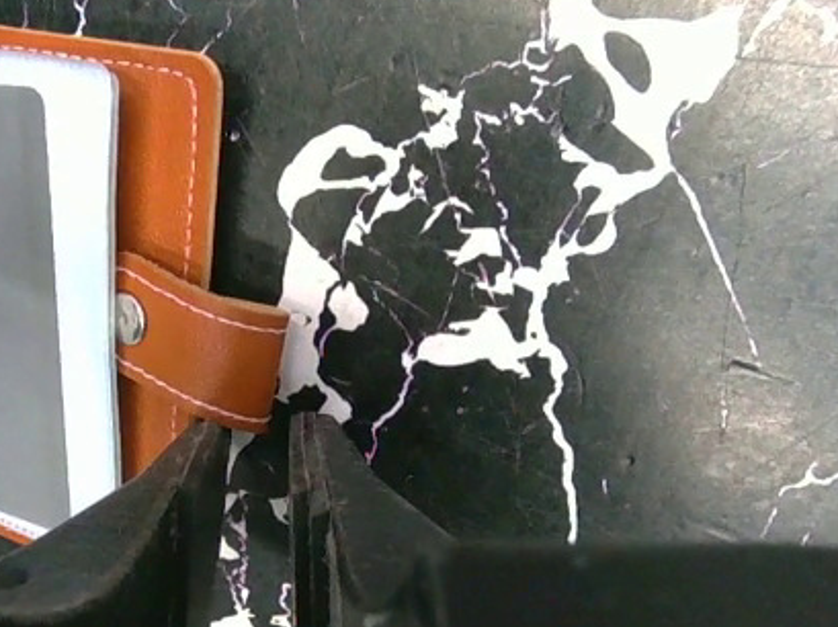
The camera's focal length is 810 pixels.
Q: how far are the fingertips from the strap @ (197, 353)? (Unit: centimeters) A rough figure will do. 2 cm
